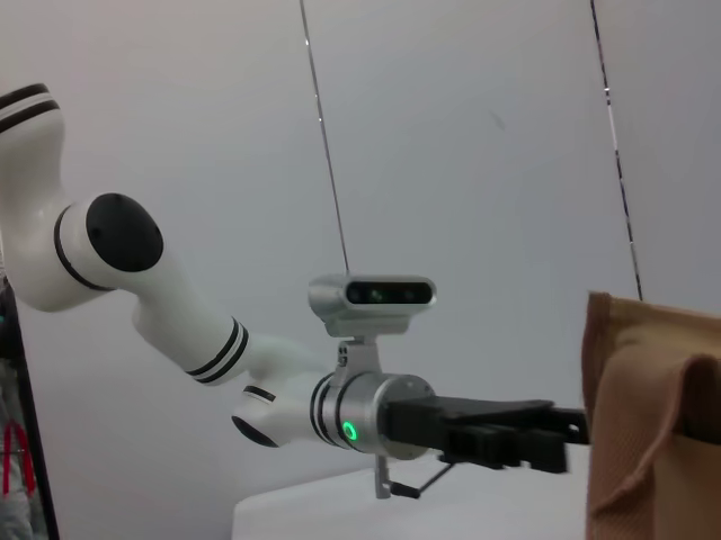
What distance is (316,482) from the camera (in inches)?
35.90

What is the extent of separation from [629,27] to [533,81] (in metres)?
0.131

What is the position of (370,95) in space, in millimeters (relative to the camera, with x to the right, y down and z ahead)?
(2, -229, 883)

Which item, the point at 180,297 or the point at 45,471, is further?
the point at 45,471

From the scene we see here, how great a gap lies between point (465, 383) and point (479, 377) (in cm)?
2.0

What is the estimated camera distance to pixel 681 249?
2.942 feet

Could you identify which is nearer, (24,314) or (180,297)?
(180,297)

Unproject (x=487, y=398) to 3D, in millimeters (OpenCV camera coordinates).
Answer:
(161, 173, 926)

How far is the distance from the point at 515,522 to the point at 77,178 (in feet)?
2.152

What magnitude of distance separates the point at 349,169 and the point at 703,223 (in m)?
0.463

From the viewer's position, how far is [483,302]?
91.3cm

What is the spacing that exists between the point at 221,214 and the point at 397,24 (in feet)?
1.090

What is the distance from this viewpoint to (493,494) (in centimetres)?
79.3

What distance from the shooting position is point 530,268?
0.914 meters

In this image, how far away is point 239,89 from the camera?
0.868m

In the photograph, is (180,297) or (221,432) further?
(221,432)

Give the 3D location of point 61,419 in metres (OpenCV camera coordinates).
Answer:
(-0.389, 0.187, 0.873)

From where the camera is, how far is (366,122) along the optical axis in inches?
34.82

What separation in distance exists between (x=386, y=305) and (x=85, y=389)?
524 millimetres

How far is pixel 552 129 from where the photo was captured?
89.9 centimetres

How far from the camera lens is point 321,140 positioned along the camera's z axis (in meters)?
0.882
